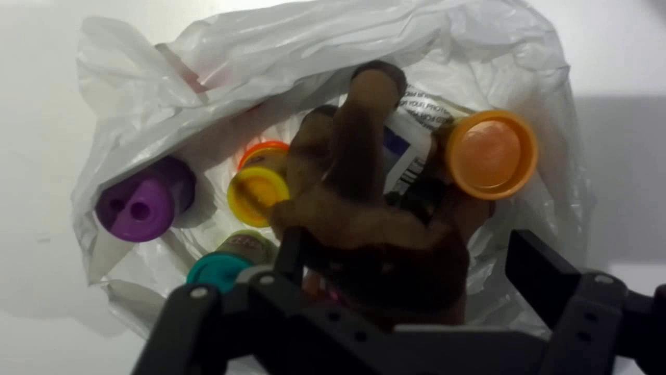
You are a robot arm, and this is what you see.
I need to know which of the teal-lidded tub @ 216,270 and the plastic bag @ 323,41 is farther from the camera.
(A) the plastic bag
(B) the teal-lidded tub
Answer: B
what depth is the yellow-lidded tub @ 258,196 at
(A) 9 inches
(B) 19 inches
Answer: A
Before I do anything, I need to know how wide the orange tub @ 491,154 is.
(A) 1 inch
(B) 2 inches
Answer: B
What distance separates the orange tub @ 491,154 from the camera?
(A) 4 inches
(B) 8 inches
(C) 2 inches
(D) 17 inches
Answer: B
Report the depth value at the brown plush animal @ 358,218.
(A) 6 inches
(B) 9 inches
(C) 4 inches
Answer: A
